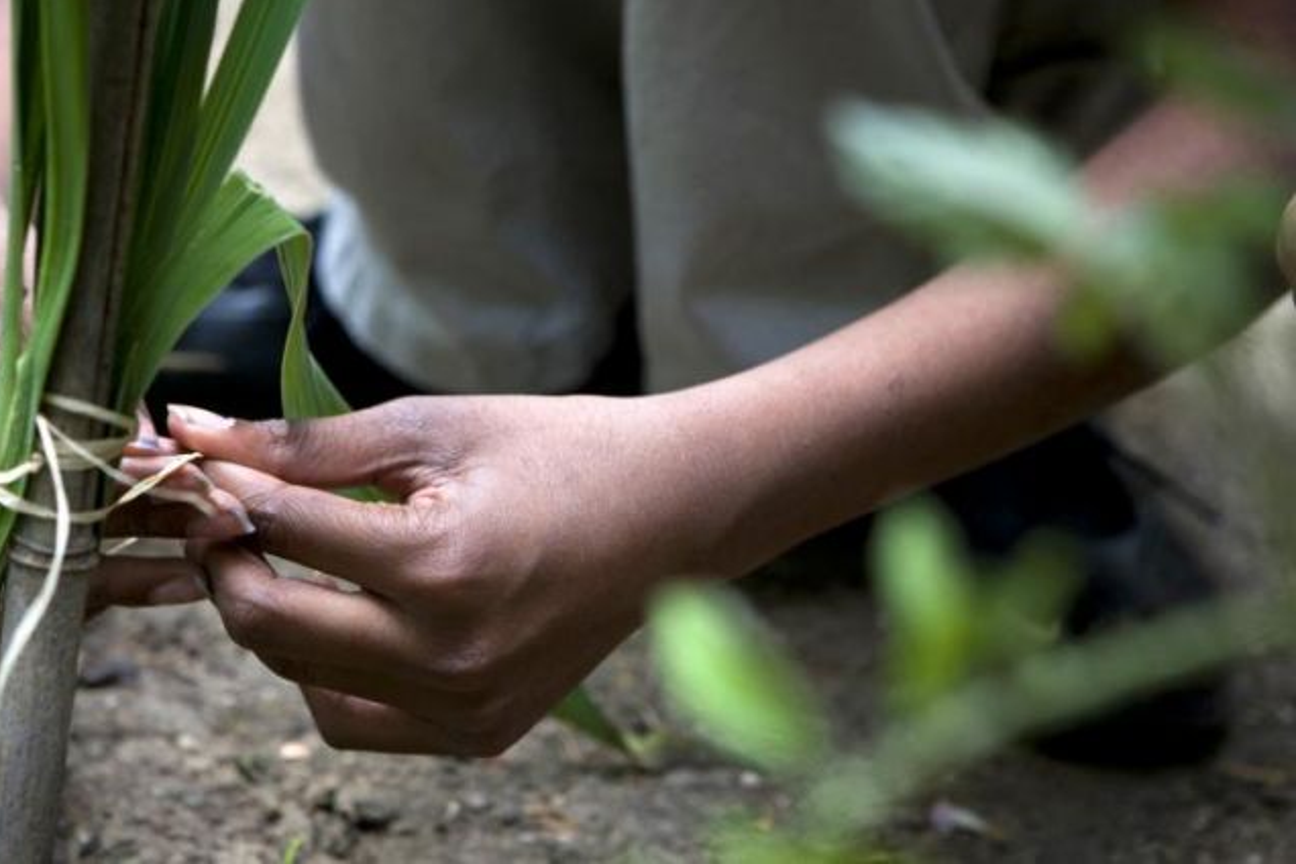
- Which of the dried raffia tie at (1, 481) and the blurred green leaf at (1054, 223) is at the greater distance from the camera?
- The dried raffia tie.
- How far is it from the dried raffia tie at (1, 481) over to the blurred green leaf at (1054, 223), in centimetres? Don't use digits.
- Thirty-eight centimetres.
